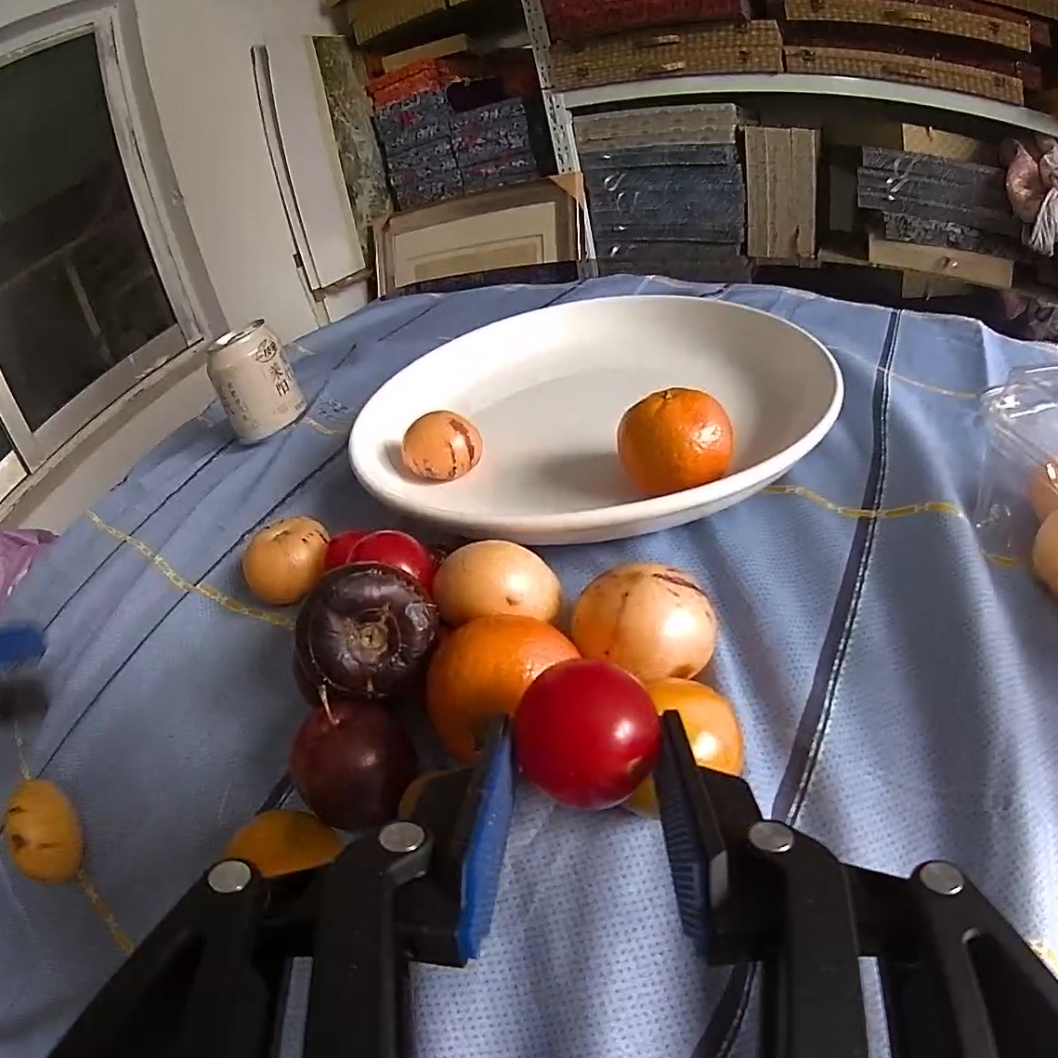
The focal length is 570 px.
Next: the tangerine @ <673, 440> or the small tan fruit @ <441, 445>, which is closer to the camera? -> tangerine
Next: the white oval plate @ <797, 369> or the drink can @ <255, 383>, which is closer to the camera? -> white oval plate
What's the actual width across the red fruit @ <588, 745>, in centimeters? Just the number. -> 3
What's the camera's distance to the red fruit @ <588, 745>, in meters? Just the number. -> 0.11
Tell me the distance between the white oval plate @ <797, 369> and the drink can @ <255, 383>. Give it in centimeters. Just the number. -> 38
